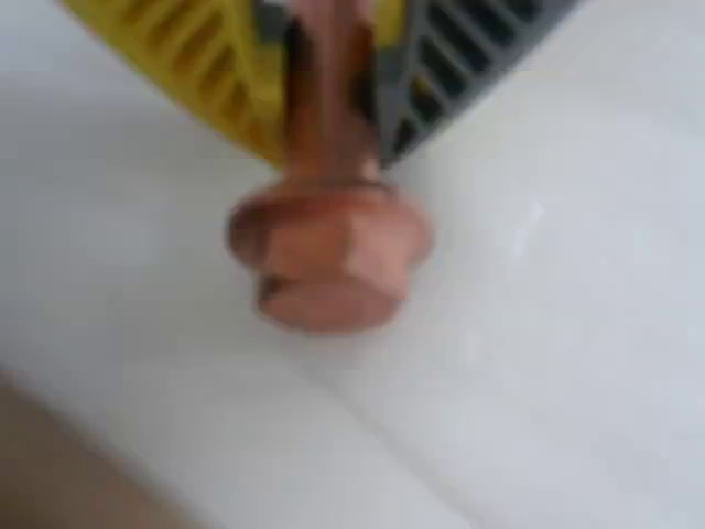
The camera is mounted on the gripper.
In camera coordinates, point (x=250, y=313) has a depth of 12.8 cm.
